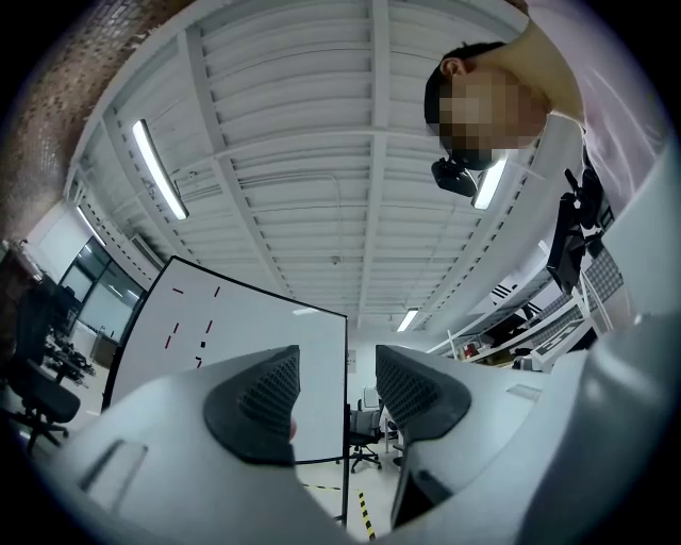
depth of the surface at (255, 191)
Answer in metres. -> 1.61 meters
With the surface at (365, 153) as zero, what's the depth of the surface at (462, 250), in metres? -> 0.87 meters
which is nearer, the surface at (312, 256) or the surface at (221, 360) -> The surface at (221, 360)
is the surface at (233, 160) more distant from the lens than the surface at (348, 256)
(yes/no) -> No
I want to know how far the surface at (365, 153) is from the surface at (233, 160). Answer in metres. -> 1.36 meters
